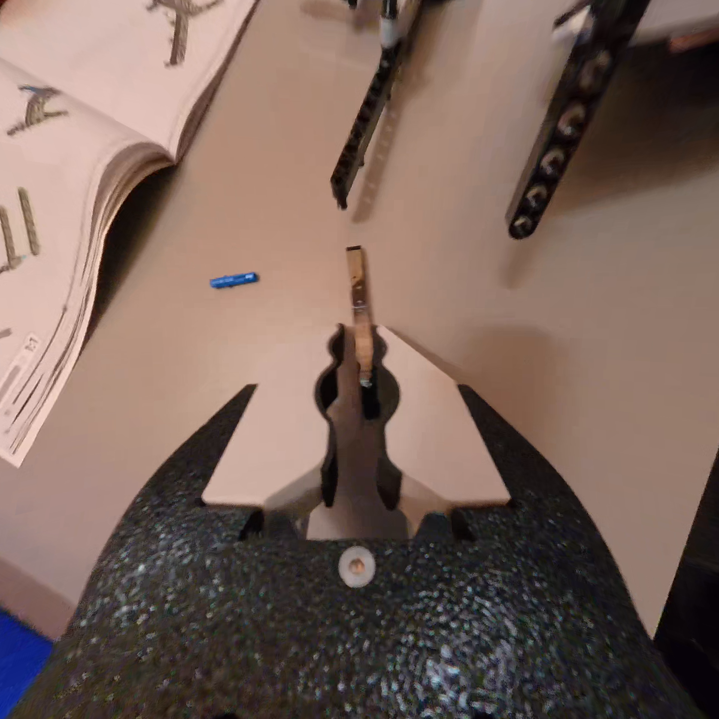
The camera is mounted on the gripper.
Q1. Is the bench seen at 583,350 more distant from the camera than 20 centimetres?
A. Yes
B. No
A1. B

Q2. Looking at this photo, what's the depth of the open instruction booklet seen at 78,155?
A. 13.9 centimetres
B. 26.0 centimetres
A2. A

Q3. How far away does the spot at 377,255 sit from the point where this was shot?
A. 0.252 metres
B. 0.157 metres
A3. B

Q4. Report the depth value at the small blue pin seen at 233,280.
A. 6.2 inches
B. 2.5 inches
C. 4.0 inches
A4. A

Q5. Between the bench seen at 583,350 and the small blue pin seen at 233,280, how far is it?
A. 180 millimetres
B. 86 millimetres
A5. A

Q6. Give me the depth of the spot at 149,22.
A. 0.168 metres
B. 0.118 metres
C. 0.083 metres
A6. A

